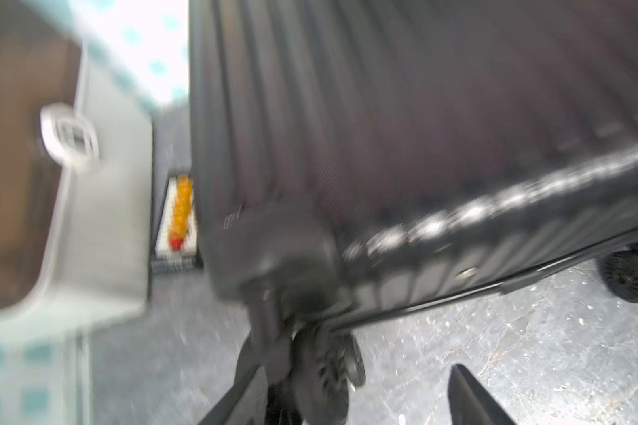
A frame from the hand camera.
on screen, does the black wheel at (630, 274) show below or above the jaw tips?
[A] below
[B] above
B
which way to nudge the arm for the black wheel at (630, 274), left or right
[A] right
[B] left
A
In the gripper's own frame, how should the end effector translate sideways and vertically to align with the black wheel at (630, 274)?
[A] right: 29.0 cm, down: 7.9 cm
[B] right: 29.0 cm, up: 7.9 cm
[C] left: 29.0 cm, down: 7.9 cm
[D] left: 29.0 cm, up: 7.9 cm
A
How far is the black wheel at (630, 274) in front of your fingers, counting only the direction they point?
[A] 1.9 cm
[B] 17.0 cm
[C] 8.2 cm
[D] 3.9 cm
B
